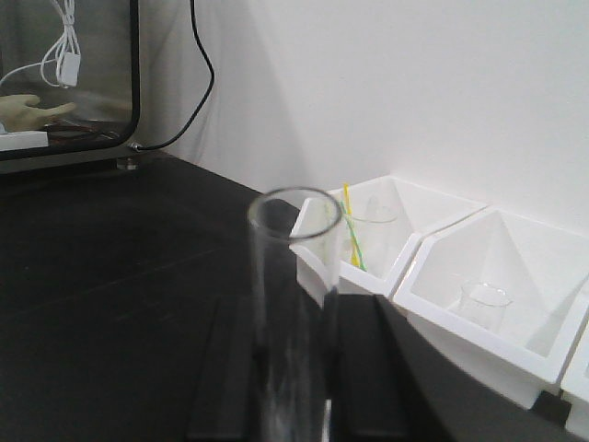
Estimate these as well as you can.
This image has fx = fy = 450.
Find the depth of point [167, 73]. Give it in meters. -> 1.055 m
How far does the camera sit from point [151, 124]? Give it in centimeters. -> 103.3 cm
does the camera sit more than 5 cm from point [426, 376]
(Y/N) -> Y
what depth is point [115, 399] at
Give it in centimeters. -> 40.1 cm
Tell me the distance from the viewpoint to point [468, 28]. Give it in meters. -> 0.598 m
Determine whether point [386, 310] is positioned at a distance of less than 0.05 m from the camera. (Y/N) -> N
